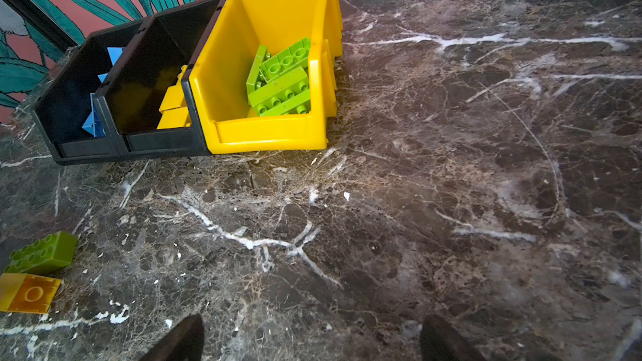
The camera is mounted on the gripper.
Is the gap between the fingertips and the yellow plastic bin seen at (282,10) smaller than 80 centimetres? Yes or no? Yes.
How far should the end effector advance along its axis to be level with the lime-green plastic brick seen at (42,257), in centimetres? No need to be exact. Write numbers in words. Fourteen centimetres.
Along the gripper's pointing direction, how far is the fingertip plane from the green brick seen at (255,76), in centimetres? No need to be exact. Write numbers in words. Twenty-three centimetres.
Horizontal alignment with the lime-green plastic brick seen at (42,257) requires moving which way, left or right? Left.
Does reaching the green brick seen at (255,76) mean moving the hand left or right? Left.
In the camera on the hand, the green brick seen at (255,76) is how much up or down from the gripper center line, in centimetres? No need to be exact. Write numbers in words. Seven centimetres up.
